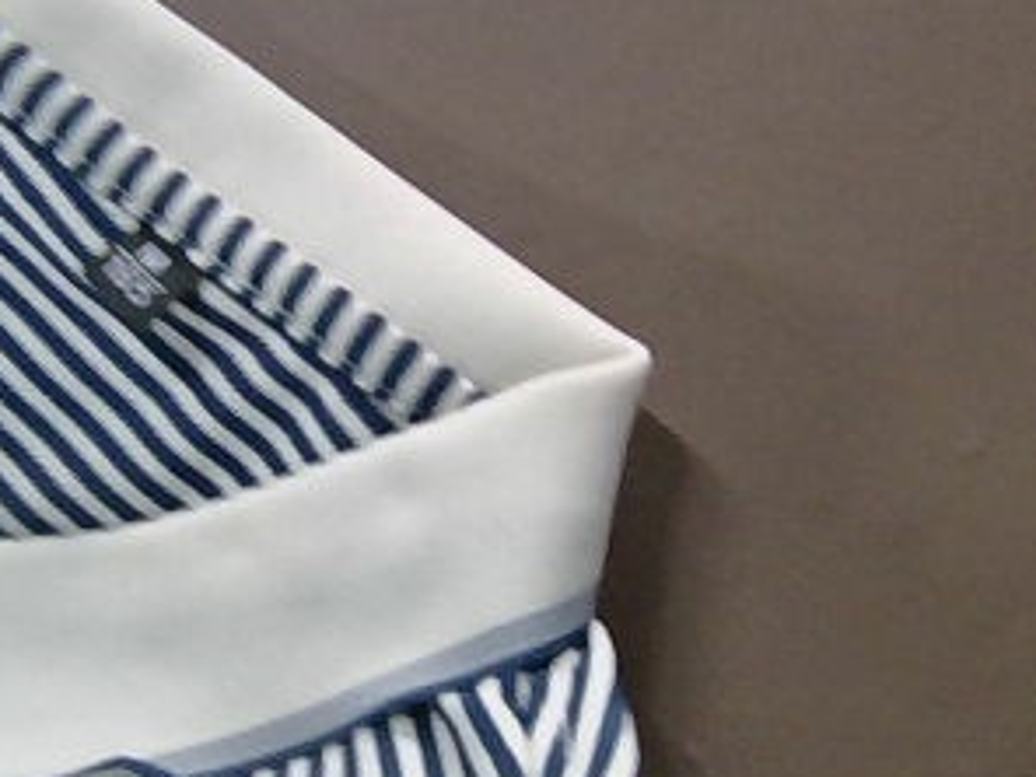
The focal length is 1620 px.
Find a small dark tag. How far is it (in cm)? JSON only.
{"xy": [141, 278], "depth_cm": 26.1}
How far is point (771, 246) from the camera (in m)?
0.261
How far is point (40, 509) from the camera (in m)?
0.263
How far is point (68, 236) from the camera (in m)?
0.263
